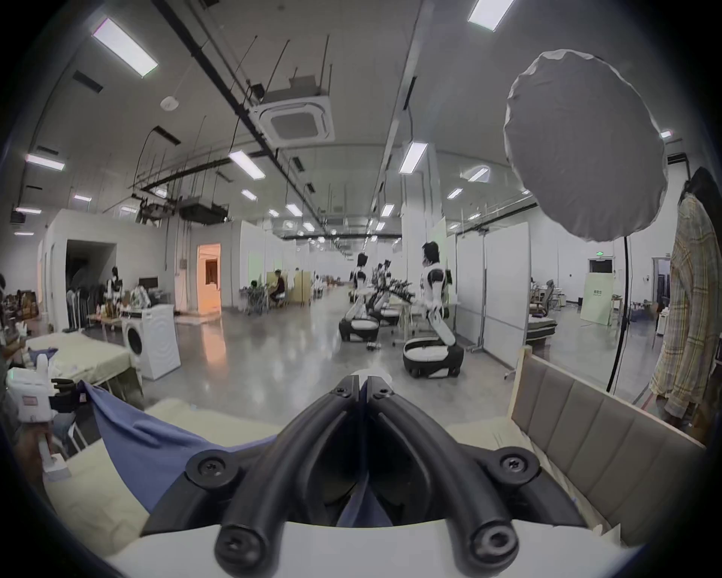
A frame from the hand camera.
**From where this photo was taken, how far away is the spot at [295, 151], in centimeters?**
575.1 cm

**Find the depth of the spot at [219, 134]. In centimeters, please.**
384.7 cm

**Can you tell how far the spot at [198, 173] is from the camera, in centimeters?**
545.3 cm

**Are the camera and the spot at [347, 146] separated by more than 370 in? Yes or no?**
No

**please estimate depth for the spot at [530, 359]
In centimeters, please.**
75.5 cm

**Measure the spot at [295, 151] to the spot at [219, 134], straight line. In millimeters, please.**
2535 mm

